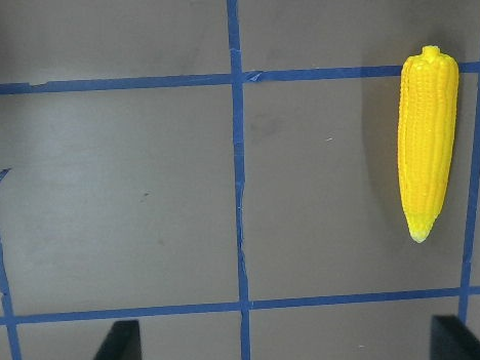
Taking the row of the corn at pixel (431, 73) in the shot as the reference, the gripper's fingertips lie below it.
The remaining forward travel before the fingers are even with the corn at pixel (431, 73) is 26.1 cm.
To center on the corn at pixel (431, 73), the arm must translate right.
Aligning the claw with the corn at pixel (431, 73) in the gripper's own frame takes 14.3 cm right and 10.4 cm up.
